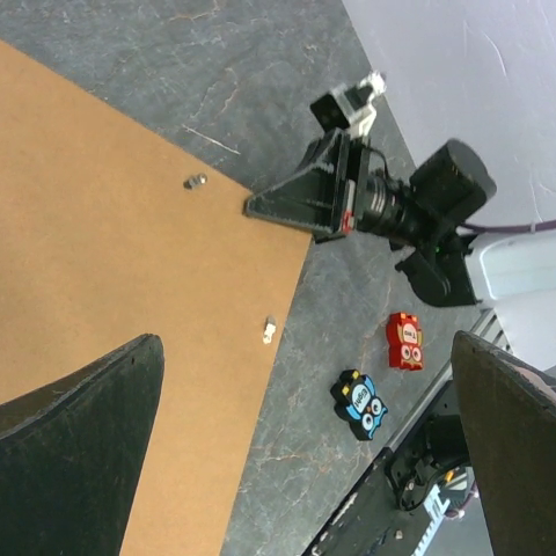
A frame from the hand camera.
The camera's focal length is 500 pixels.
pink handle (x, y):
pink handle not found
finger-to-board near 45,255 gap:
0.260 metres
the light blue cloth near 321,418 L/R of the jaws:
not found
